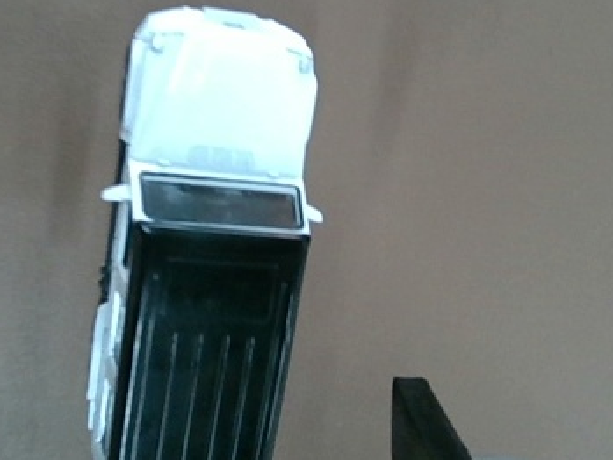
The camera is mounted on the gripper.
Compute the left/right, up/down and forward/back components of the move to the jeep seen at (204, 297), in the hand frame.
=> Along the gripper's own axes, the jeep seen at (204, 297) is offset from the fingertips by 0.1 in right, 1.0 in up and 0.1 in back.
